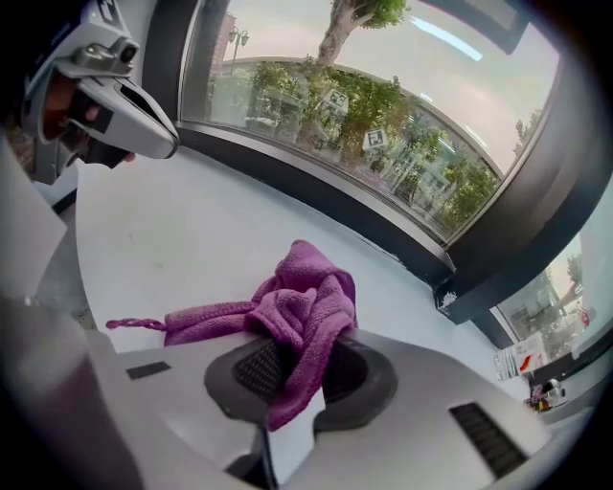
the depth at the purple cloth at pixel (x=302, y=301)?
3.7 inches
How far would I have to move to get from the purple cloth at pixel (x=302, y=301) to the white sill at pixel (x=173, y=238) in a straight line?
6.3 inches
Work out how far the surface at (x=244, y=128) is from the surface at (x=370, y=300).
17.6 inches
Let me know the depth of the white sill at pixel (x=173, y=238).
5.2 inches
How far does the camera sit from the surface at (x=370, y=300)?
6.1 inches
